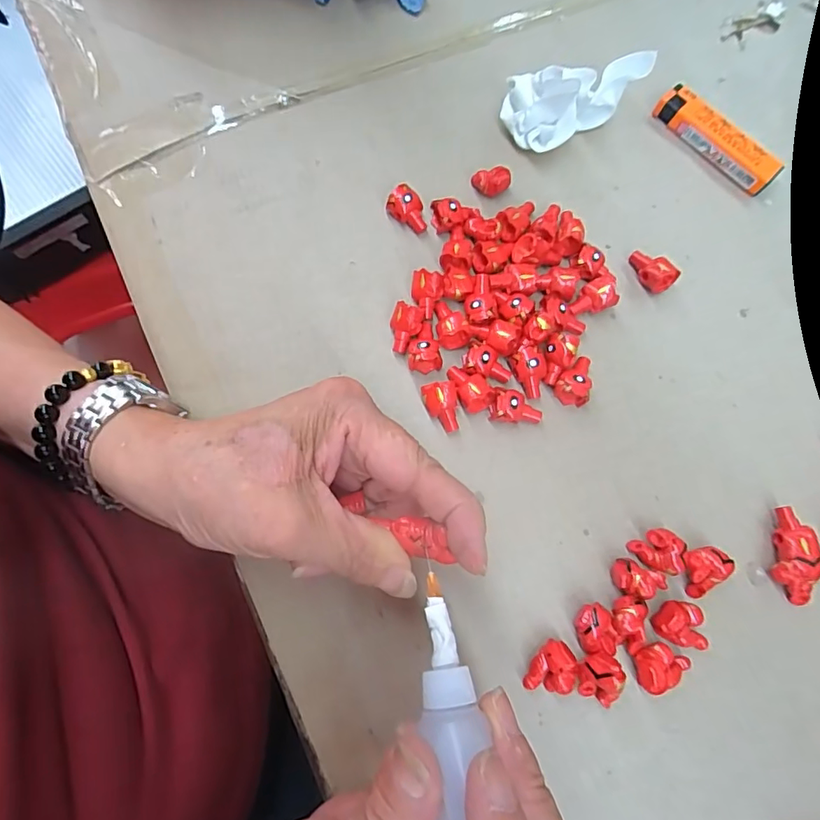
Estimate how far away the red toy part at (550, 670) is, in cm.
21.8
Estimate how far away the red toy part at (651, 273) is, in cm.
27.4
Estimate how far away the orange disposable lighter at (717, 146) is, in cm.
30.2
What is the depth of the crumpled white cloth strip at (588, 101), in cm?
28.8
